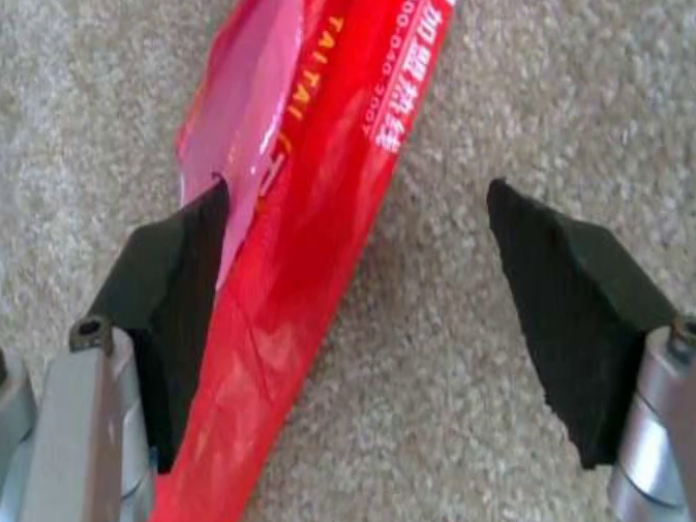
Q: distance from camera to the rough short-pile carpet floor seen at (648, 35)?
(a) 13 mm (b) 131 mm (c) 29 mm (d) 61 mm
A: (b) 131 mm
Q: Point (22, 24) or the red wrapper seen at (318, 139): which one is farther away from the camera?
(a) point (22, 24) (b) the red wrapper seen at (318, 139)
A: (a) point (22, 24)
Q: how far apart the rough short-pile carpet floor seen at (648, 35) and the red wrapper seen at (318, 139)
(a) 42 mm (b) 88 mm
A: (b) 88 mm
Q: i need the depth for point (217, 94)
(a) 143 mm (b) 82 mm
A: (a) 143 mm
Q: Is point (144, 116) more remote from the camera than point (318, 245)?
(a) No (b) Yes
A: (b) Yes
